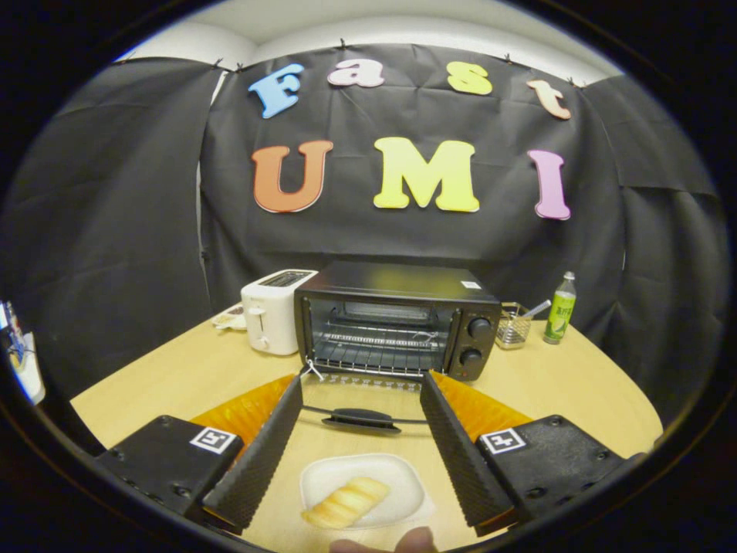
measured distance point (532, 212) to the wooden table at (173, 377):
1117mm
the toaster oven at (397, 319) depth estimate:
589mm
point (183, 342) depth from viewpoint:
481mm
